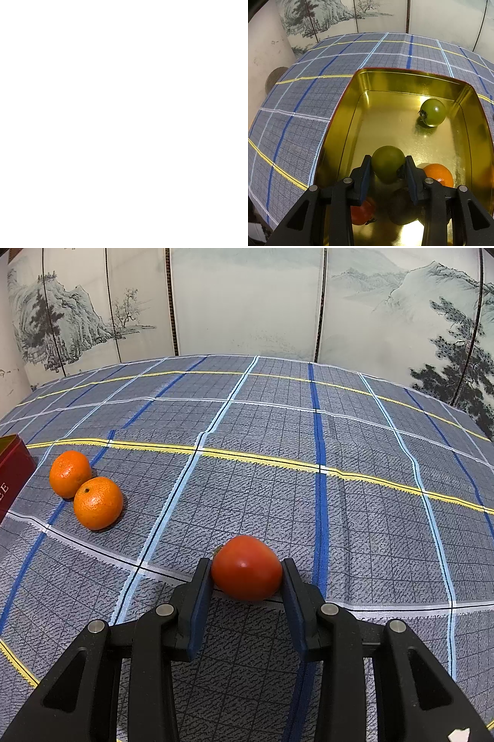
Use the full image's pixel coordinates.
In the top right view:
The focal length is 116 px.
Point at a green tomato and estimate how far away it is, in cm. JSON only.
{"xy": [387, 163], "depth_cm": 10.2}
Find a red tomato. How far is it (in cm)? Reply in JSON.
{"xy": [361, 211], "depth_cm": 8.6}
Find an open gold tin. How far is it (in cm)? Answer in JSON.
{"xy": [406, 75], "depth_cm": 15.1}
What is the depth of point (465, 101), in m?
0.15
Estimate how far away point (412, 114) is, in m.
0.17
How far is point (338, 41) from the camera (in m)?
0.34
